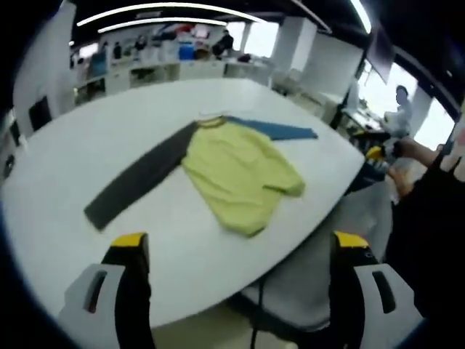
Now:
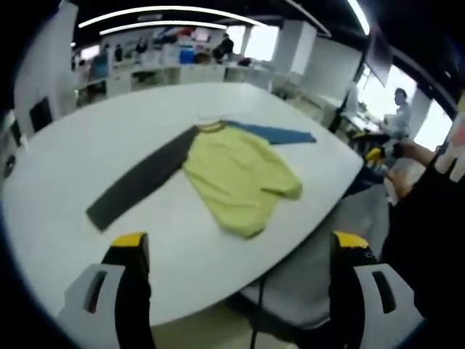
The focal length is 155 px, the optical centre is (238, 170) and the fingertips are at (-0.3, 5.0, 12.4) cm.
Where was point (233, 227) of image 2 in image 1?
[235, 226]
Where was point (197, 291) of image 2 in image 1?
[198, 291]
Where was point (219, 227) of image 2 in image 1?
[219, 226]
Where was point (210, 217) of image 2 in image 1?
[211, 215]
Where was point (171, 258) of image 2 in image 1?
[171, 258]
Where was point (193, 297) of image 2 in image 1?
[193, 298]
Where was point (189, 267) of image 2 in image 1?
[189, 268]
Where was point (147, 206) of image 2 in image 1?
[146, 204]
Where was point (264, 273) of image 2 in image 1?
[264, 273]
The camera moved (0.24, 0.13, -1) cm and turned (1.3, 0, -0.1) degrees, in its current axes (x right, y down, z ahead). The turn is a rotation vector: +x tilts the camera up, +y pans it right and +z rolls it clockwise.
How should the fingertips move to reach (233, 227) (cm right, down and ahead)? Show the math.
Match in image 1: (235, 226)
Lens distortion: small
Corrected for the turn = (235, 226) rotated by (-1.3, 0, 0.1) degrees = (235, 230)
Disparity in y = 230 − 227 = 3 px, too small to triangulate
Depth by eye ≈ 30.8 cm
Right of the camera ≈ -0.9 cm
Down from the camera ≈ 12.0 cm
From the fingertips = (right, down, depth) − fingertips = (-0.9, 12.0, 30.8) − (-0.3, 5.0, 12.4) = (-0.6, 7.0, 18.4) cm
Between the fingers? no
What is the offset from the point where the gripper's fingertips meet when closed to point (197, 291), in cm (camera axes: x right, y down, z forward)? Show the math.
Match in image 1: (198, 291)
Lens distortion: too large to triangulate
Depth by eye ≈ 20.3 cm
Right of the camera ≈ -7.0 cm
Down from the camera ≈ 21.2 cm
From the fingertips = (right, down, depth) − fingertips = (-7.0, 21.2, 20.3) − (-0.3, 5.0, 12.4) = (-6.7, 16.2, 7.9) cm
Between the fingers? no
